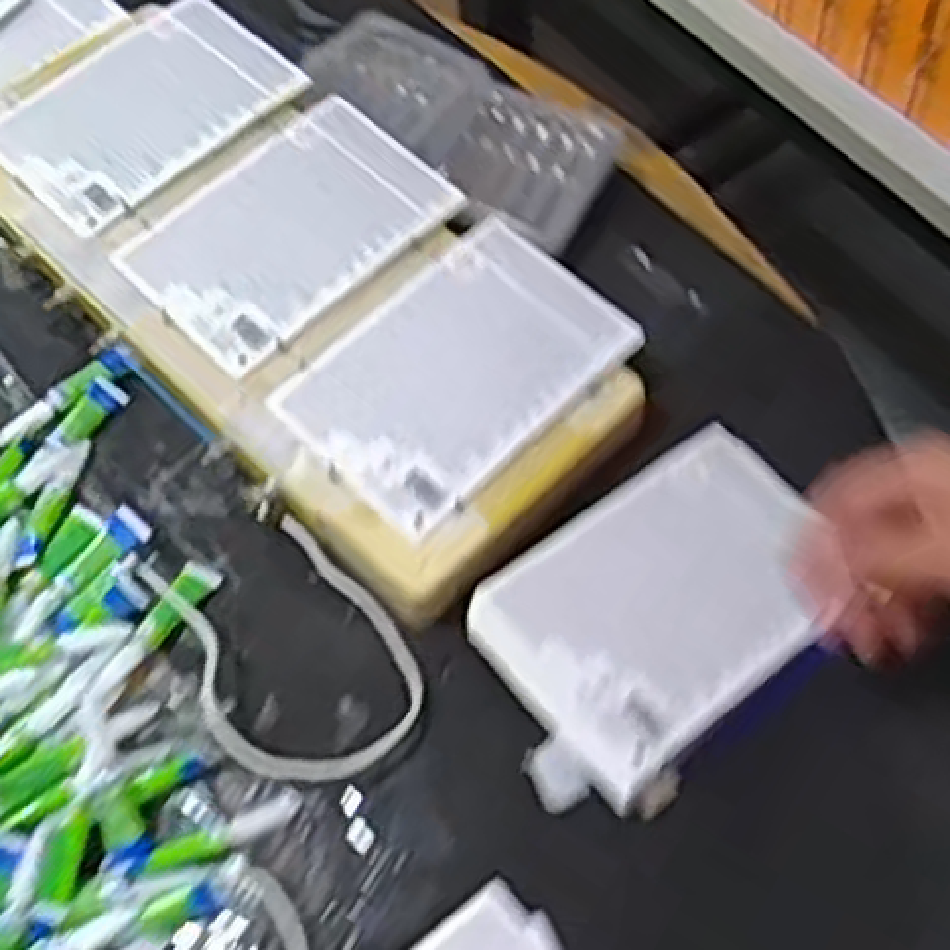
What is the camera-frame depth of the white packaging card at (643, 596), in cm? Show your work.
Opposite edges: (522, 705), (807, 504)
Real size across the view: about 17.0 cm
Apparent size = sqrt((807 - 522)^2 + (705 - 504)^2) = 349 px
Focal length: about 1230 px
Distance from the camera = focal length * real size / apparent size = 1230 * 17.0 / 349 = 59.9 cm
